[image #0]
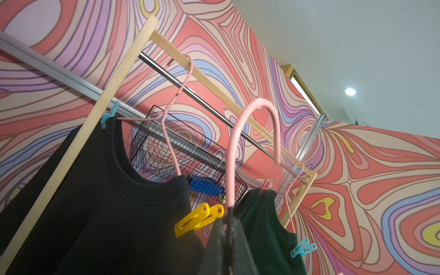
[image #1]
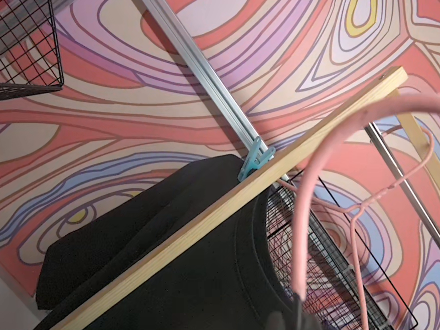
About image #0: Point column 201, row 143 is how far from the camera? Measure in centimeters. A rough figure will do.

65 centimeters.

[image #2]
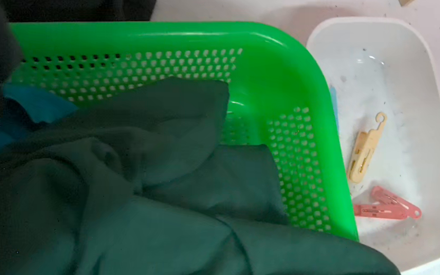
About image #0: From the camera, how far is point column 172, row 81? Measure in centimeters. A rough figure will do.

25 centimeters.

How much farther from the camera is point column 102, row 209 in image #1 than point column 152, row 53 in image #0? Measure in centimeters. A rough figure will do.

14 centimeters.

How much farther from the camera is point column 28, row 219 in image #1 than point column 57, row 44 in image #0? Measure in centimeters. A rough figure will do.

25 centimeters.

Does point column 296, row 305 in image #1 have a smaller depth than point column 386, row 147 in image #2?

Yes.

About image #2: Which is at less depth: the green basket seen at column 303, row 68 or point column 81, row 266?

Point column 81, row 266.

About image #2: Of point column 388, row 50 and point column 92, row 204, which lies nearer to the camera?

Point column 92, row 204.

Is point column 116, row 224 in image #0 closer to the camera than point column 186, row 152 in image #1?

Yes.

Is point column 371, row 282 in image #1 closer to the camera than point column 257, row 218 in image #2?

No.

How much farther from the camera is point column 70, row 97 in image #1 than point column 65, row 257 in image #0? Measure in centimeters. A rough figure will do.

39 centimeters.

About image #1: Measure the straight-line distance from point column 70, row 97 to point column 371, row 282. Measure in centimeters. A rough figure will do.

63 centimeters.

